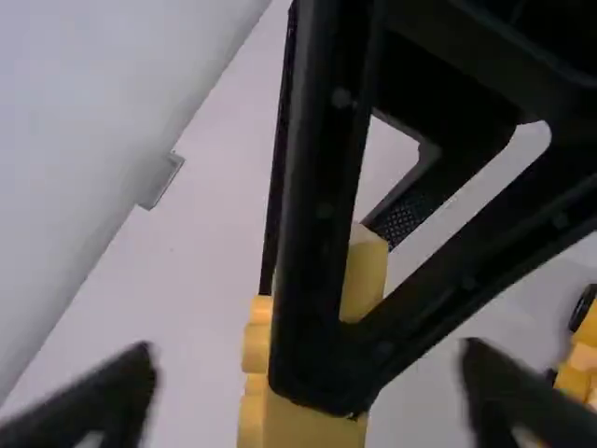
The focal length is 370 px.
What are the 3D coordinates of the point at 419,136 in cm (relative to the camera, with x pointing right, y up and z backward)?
(3.1, 2.5, -9.8)

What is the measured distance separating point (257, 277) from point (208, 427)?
0.110m

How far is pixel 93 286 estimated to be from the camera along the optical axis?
1.200ft

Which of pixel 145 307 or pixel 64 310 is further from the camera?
pixel 64 310

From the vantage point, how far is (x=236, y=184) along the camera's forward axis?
1.110 ft

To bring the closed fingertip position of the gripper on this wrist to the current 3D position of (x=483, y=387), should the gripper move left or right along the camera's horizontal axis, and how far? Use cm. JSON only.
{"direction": "right", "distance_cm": 3.6}

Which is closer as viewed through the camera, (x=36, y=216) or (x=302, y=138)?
(x=302, y=138)

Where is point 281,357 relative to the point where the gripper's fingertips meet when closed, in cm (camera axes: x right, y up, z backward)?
(-0.5, 1.3, 3.6)

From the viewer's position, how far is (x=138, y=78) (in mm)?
371

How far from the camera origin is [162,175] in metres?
0.392

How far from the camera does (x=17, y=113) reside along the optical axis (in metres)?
0.307

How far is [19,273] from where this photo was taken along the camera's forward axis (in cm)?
34.7

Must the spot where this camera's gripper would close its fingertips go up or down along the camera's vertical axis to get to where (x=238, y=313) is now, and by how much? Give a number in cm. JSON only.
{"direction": "down", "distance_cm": 3.1}

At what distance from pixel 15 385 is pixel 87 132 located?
259 millimetres

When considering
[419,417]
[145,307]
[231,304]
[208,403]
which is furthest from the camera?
[145,307]

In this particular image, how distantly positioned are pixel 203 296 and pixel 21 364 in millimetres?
239

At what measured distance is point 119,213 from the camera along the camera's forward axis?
403mm

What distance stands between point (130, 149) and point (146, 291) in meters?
0.160

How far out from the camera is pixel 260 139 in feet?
1.143

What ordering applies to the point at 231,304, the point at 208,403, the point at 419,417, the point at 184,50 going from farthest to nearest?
the point at 184,50, the point at 231,304, the point at 208,403, the point at 419,417

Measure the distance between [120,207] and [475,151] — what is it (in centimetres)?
39.5

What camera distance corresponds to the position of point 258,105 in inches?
14.57

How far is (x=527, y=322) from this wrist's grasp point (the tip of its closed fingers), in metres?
0.162

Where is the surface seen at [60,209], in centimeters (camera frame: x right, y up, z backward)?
(-24.3, 1.8, -35.6)

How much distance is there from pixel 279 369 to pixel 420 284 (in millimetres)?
27

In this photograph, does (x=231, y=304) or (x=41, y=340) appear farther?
(x=41, y=340)

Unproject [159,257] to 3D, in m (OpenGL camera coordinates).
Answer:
(-0.139, -0.028, -0.342)
